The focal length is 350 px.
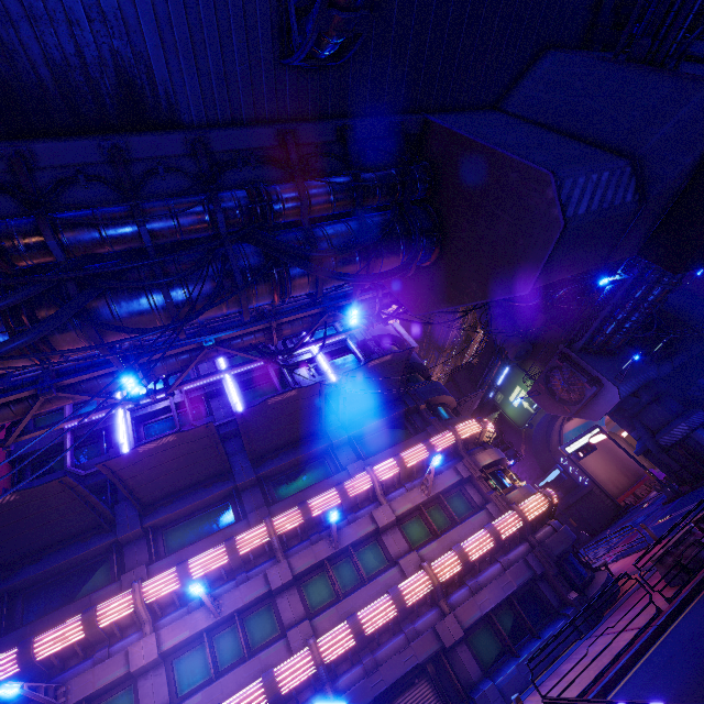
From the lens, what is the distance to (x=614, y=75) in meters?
8.91

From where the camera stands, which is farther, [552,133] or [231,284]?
[552,133]

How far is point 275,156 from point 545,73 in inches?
325

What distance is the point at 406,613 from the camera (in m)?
13.7

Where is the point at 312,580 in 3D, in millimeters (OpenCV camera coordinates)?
(-1648, 9635, 14859)

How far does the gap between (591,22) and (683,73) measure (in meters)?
4.23

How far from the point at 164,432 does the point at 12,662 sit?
31.2 ft

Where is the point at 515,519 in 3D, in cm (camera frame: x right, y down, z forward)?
(740, 760, 1595)

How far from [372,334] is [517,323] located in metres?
23.7

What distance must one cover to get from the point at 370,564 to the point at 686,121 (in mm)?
17611

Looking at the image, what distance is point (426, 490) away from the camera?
55.8ft

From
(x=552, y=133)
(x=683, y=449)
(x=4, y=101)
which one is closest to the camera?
(x=4, y=101)

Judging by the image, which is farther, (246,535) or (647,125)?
(246,535)

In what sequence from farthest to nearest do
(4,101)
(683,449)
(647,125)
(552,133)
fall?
(683,449) → (552,133) → (647,125) → (4,101)

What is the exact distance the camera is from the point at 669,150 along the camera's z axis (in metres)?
7.98

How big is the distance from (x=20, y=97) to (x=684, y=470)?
40.7 m

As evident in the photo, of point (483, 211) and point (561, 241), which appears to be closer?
point (561, 241)

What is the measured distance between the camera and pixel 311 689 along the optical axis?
1240cm

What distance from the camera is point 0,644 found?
40.3 feet

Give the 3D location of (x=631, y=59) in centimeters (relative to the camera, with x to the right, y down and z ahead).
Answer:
(700, -730, 880)

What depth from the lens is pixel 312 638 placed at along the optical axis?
41.1 ft

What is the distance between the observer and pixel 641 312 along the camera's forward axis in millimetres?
27328

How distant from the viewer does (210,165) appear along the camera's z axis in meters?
7.82
